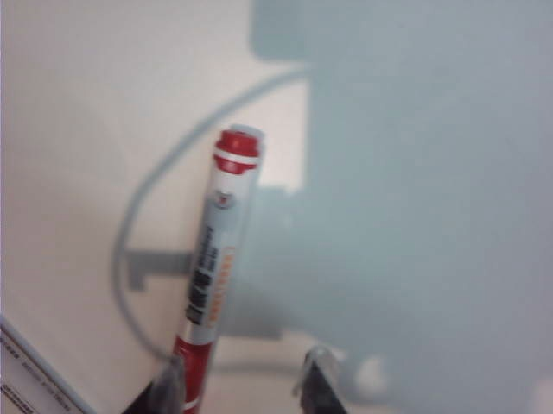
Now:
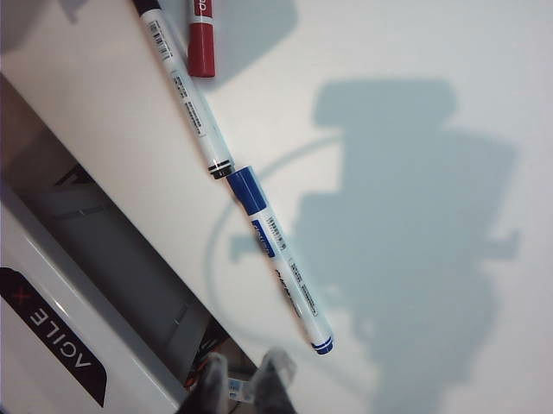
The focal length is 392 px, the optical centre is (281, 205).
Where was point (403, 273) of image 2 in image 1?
out of view
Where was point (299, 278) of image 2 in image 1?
out of view
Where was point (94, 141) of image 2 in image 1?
out of view
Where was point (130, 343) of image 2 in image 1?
out of view
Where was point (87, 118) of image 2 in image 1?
out of view
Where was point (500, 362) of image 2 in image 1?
out of view
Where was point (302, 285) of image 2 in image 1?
out of view
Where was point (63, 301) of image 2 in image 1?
out of view
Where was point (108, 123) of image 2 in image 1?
out of view
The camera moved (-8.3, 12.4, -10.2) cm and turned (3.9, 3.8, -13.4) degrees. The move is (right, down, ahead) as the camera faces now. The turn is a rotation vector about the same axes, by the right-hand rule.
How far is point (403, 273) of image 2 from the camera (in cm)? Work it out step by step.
Same point in image 1: out of view, so can't triangulate
Depth ≈ 27.9 cm
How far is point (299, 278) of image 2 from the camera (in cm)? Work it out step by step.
Same point in image 1: out of view, so can't triangulate
Depth ≈ 27.8 cm
